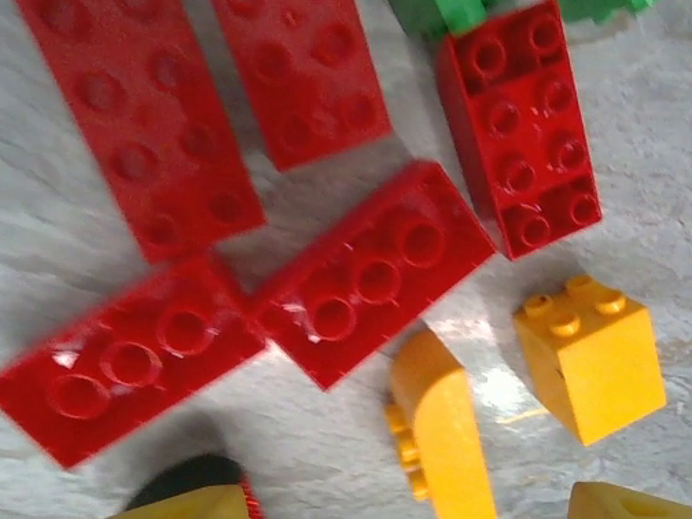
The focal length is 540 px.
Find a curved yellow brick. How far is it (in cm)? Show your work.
Position in the image: (433, 420)
Opposite edges: (399, 445), (476, 428)
Apparent span = sqrt((476 - 399)^2 + (445 - 428)^2) = 79 px
True span ≈ 2.4 cm
Distance from the camera = focal length * true span / apparent span = 540 * 2.4 / 79 = 16.4 cm
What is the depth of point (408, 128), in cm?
15.7
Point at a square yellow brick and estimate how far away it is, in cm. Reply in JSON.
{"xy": [585, 337], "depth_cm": 15.9}
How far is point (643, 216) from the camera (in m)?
0.19
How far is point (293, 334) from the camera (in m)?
0.15
